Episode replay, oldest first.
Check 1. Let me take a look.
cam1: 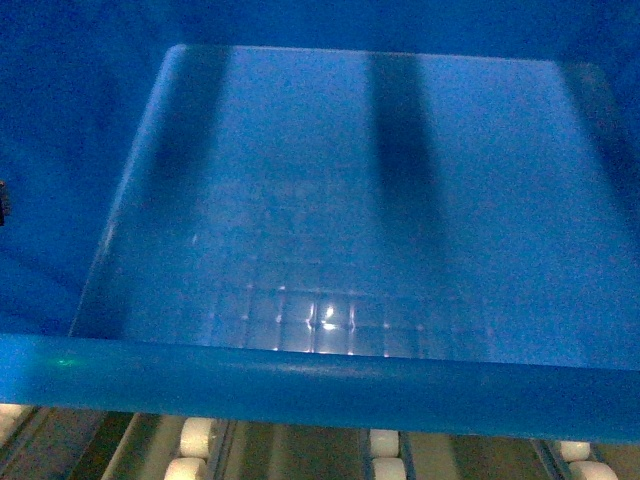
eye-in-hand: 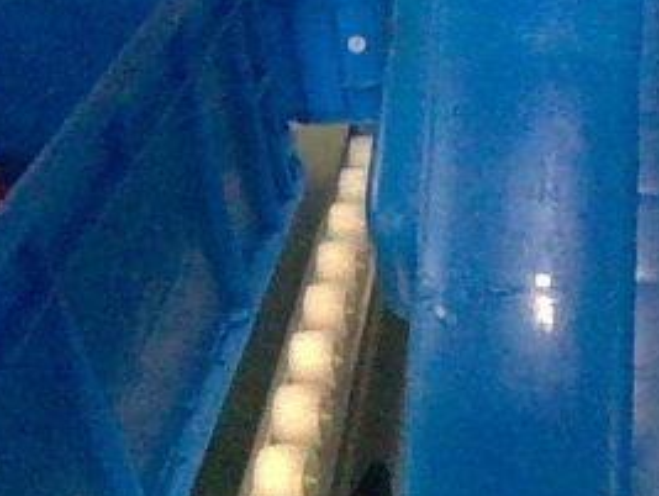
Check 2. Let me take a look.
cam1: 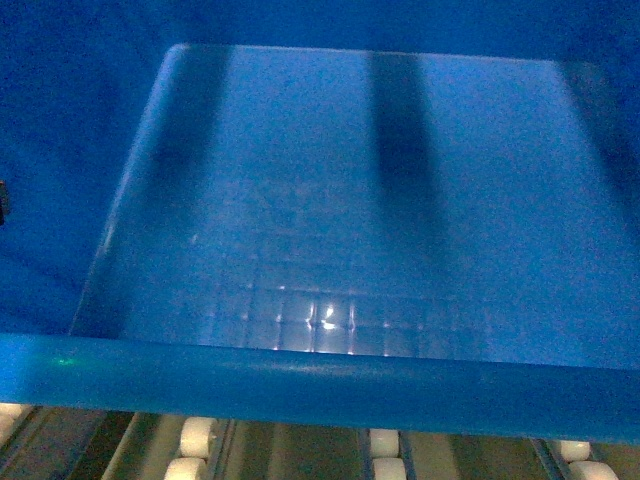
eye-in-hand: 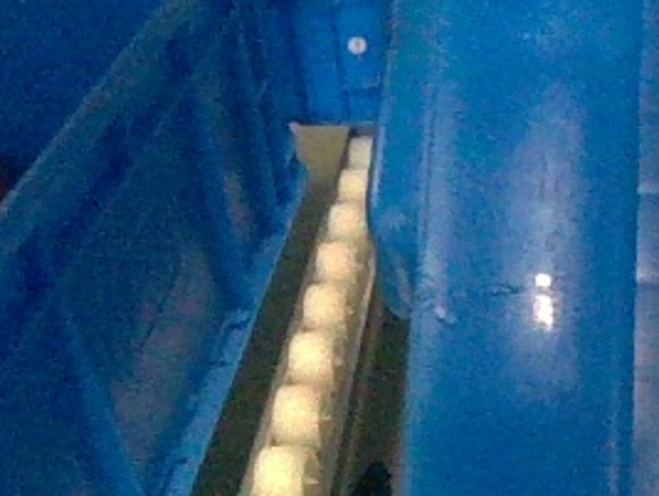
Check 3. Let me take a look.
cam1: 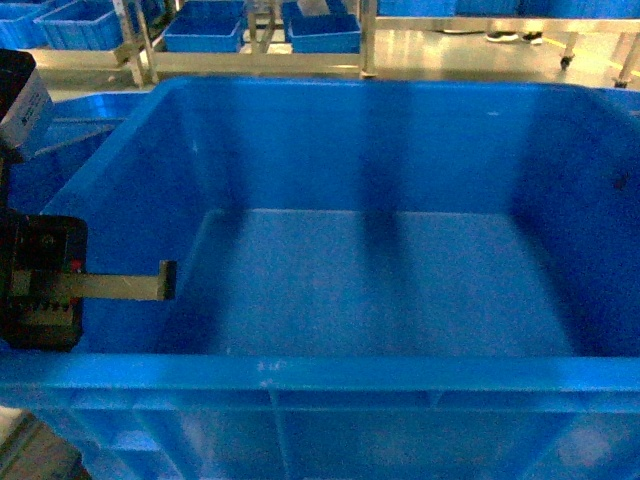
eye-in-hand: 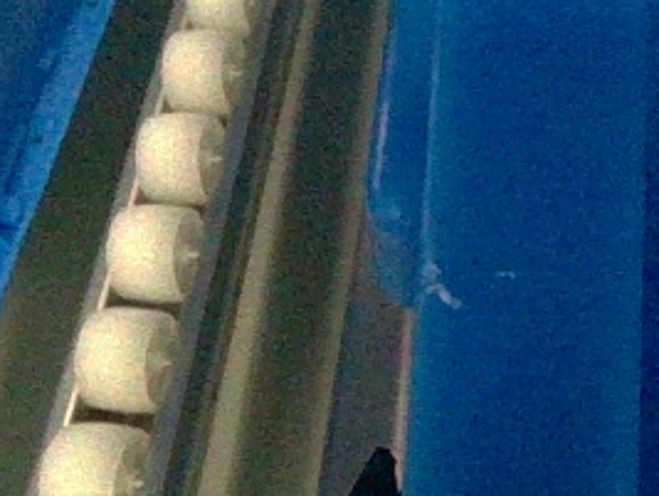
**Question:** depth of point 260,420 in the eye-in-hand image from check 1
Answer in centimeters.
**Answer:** 45.9 centimetres.

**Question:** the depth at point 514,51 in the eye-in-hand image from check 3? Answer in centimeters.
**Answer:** Roughly 7.0 centimetres from the viewpoint.

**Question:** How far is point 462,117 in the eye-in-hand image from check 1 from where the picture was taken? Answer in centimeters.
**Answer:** It's 7.3 centimetres away.

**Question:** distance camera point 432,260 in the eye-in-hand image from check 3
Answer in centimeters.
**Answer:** It's 6.8 centimetres away.

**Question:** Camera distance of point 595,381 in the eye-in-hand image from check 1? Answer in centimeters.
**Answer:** Depth: 6.6 centimetres.

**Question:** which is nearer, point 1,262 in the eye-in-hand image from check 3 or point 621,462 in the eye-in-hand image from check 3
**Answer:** Point 621,462 in the eye-in-hand image from check 3 is nearer.

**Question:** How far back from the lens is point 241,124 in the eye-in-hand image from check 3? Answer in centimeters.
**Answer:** Close to 33.6 centimetres.

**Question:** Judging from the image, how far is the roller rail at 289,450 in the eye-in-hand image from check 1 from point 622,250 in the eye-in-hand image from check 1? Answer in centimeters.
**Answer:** roughly 36.4 centimetres

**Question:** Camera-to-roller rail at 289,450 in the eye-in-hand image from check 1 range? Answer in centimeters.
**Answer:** Maybe 42.2 centimetres.

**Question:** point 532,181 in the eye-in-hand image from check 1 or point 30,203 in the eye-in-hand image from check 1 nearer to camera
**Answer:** Point 532,181 in the eye-in-hand image from check 1 is closer to the camera.

